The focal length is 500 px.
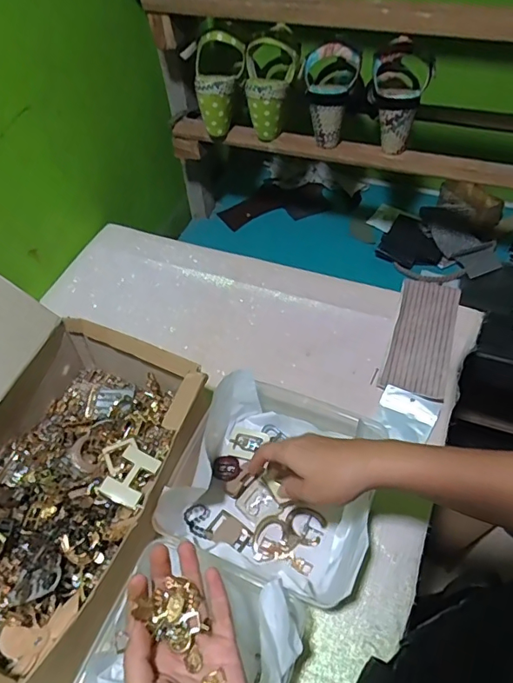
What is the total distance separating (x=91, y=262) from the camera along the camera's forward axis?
807mm

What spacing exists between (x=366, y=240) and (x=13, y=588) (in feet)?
2.765

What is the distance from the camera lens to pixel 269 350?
69.2 centimetres

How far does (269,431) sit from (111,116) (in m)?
0.577

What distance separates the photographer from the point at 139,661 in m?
0.311

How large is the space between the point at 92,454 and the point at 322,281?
0.405 m

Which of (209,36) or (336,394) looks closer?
(336,394)

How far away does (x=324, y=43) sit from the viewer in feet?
2.347

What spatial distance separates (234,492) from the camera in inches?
21.95

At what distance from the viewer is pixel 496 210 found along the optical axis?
3.318 feet

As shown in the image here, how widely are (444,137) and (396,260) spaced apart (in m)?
0.233

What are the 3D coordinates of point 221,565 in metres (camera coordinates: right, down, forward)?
(-0.034, 0.216, 0.478)

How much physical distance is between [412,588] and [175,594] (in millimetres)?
267

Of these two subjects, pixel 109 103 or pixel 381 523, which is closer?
pixel 381 523

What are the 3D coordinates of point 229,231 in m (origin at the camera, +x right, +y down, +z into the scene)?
(-0.060, -0.239, 1.077)

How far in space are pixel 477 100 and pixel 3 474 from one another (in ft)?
3.307

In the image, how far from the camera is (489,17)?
0.588 m

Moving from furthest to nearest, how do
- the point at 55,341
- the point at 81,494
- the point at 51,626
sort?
the point at 55,341 → the point at 81,494 → the point at 51,626

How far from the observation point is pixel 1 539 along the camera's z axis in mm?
493

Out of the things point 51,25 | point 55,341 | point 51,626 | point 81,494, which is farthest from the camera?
point 51,25

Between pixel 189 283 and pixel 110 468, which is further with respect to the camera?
pixel 189 283

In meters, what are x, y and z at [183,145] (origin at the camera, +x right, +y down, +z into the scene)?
(-0.128, -0.346, 0.874)

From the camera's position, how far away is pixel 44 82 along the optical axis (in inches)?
26.81
